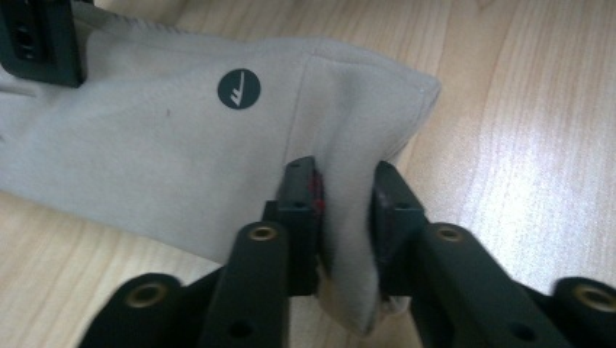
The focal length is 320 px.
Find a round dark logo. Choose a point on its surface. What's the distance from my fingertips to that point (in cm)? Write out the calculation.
Where the fingertips would meet: at (334, 195), depth ≈ 11.4 cm
Round dark logo: at (240, 84), depth ≈ 11.6 cm
Ahead = object depth - fingertip depth = 11.6 - 11.4 = 0.2 cm
Right of the fingertips ≈ -3.4 cm
Down from the fingertips ≈ -4.0 cm
Distance = √(ahead² + right² + down²) = √(0.2² + (-3.4)² + (-4.0)²) = 5.3 cm
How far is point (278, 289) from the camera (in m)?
0.05
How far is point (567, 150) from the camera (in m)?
0.11
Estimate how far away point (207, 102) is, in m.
0.12
